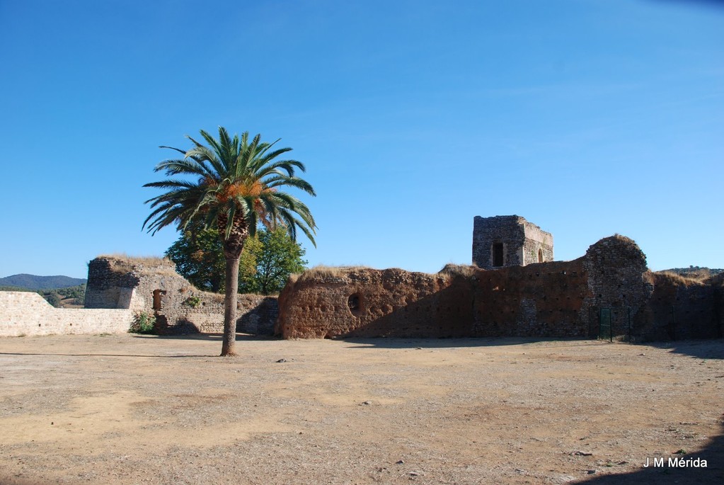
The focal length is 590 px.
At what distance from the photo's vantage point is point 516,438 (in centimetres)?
719

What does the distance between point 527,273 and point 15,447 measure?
72.7ft

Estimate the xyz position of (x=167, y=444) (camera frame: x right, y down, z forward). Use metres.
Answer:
(-2.31, 2.39, 6.98)

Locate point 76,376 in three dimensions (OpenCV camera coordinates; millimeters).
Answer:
(-6075, 2842, 12500)

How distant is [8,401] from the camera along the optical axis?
30.8 ft

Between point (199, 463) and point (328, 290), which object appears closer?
point (199, 463)

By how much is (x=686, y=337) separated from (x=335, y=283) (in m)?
14.4

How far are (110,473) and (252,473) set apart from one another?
55.6 inches

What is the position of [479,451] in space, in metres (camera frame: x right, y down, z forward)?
(1.33, 2.36, 6.64)

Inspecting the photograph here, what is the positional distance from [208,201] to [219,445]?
1105cm

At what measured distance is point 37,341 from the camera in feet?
68.6

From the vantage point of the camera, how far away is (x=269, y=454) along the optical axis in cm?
655

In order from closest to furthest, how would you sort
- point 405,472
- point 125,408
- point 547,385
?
point 405,472 → point 125,408 → point 547,385

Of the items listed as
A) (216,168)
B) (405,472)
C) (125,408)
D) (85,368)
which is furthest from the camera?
(216,168)

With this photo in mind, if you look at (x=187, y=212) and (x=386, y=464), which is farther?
(x=187, y=212)

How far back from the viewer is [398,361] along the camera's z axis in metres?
16.6

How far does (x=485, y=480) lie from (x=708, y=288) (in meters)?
21.8

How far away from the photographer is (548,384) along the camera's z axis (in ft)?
37.6

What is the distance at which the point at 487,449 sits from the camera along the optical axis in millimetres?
6699

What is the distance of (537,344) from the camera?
70.0ft

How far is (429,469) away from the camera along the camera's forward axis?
5977 mm

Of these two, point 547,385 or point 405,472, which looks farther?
point 547,385

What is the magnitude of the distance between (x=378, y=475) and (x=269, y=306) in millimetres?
27575
